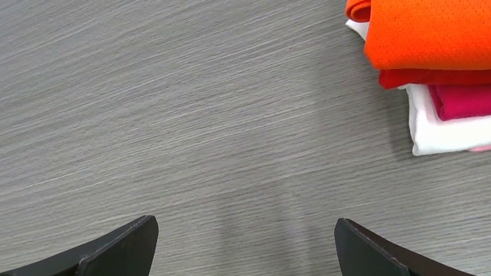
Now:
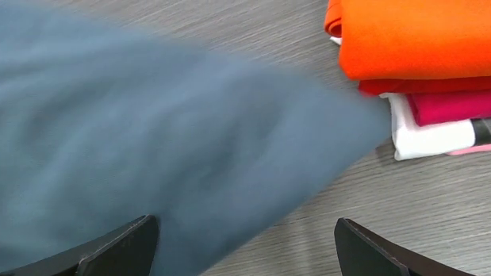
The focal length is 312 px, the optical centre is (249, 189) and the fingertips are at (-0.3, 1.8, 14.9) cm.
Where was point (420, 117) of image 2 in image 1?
[444, 111]
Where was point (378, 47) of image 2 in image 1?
[411, 32]
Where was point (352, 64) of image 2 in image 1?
[379, 51]
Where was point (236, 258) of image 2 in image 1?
[241, 253]
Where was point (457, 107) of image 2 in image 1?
[486, 101]
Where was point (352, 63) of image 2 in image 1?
[379, 51]
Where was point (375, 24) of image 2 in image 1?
[409, 7]
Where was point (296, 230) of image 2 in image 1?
[305, 225]
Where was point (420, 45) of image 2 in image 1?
[458, 31]
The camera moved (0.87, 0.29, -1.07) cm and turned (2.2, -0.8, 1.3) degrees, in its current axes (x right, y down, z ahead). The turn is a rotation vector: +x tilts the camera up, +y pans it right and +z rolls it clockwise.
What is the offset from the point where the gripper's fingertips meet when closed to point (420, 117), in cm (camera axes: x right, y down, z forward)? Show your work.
In image 1: (444, 111)
Lens distortion: small
Without the rotation = (444, 111) rotated by (-2.2, 0.8, -1.3) degrees = (447, 119)
Shift in x = 447 − 420 = 27 px
Pixels from centre = 447 − 249 = 198 px
Depth = (focal length × move right − pixels from centre × move ahead) / shift = (312 × 0.87 − 198 × (-1.07)) / 27 = (271.44 − (-211.86)) / 27 = 483.3 / 27 = 17.9 cm
Right of the camera ≈ 10.0 cm
Down from the camera ≈ -4.2 cm
Offset = (right, down, depth) − fingertips = (10.0, -4.2, 17.9) − (-0.3, 1.8, 14.9) = (10.3, -6.0, 3.0) cm
Between the fingers? no
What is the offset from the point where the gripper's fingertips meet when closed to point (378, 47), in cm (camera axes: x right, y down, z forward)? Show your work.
In image 1: (411, 32)
Lens distortion: small
Without the rotation = (411, 32) rotated by (-2.2, 0.8, -1.3) degrees = (410, 42)
Shift in x = 410 − 378 = 32 px
Pixels from centre = 410 − 249 = 161 px
Depth = (focal length × move right − pixels from centre × move ahead) / shift = (312 × 0.87 − 161 × (-1.07)) / 32 = (271.44 − (-172.27)) / 32 = 443.71 / 32 = 13.9 cm
Right of the camera ≈ 5.8 cm
Down from the camera ≈ -6.4 cm
Offset = (right, down, depth) − fingertips = (5.8, -6.4, 13.9) − (-0.3, 1.8, 14.9) = (6.1, -8.2, -1.0) cm
Between the fingers? no
